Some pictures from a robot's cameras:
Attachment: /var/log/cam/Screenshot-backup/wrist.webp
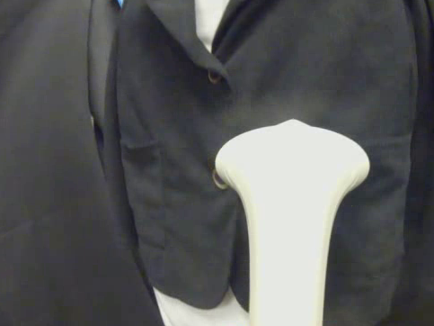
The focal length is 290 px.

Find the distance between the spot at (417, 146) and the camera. 25.3 cm
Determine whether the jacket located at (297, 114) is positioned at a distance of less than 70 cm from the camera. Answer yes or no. yes
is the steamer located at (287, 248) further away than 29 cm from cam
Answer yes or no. no
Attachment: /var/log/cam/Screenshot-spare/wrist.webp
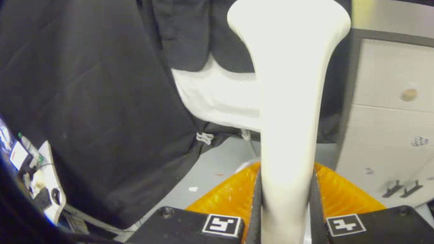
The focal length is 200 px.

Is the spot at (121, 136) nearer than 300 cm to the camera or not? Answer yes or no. yes
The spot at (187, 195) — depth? 134.1 cm
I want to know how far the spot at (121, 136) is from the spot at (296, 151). 127.4 cm
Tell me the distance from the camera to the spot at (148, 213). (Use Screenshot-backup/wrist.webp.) 37.1 cm
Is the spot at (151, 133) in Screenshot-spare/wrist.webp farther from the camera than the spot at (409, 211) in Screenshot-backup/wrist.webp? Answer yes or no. yes
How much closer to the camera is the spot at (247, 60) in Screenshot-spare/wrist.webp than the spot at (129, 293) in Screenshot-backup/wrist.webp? 72.5 cm
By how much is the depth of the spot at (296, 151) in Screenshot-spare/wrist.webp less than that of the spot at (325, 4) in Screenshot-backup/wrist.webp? 12.4 cm
